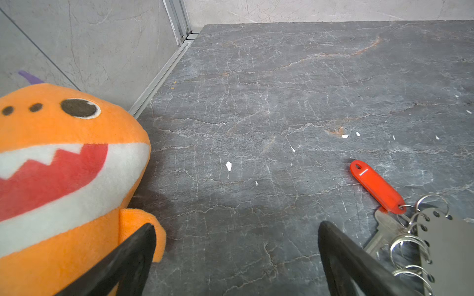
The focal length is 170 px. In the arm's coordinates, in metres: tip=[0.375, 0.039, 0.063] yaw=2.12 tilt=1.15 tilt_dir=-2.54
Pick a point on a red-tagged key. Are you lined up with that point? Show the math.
Red-tagged key: pixel (382, 191)
Spot straight below the gripper: (242, 250)
Offset right in the image ~ 0.121 m
Offset up in the image ~ 0.035 m
Image right, in the arm's axes = (cos(yaw), sin(yaw)) = (cos(2.12), sin(2.12)) = (-0.522, 0.853)
Image up, in the arm's axes = (-sin(yaw), cos(yaw)) = (-0.853, -0.522)
Move = offset right * image right + offset up * image up = 0.121 * (-0.522, 0.853) + 0.035 * (-0.853, -0.522) = (-0.093, 0.085) m
Target = tip + move = (0.375, 0.039) + (-0.093, 0.085) = (0.282, 0.124) m
Distance to move = sqrt((-0.093)**2 + 0.085**2) = 0.126 m
Lined up (within 0.02 m)? 0.126 >= 0.02, so no
